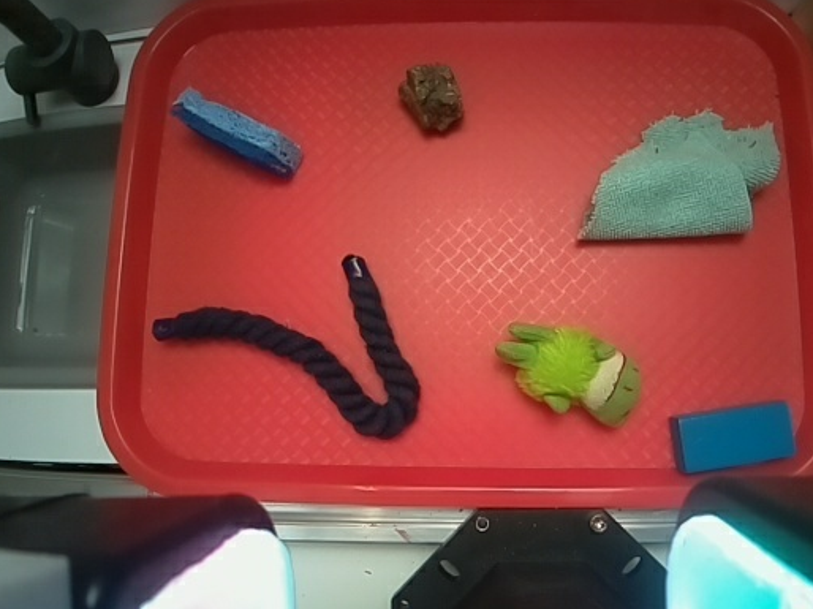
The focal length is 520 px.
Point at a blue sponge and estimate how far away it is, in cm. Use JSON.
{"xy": [236, 128], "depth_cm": 30.2}
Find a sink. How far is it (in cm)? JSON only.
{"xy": [48, 285], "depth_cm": 32.7}
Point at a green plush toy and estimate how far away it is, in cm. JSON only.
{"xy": [570, 370], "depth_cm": 29.0}
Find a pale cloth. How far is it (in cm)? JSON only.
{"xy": [679, 182], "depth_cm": 29.5}
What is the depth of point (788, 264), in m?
0.313
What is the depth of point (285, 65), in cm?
32.7
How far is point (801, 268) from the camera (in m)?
0.310
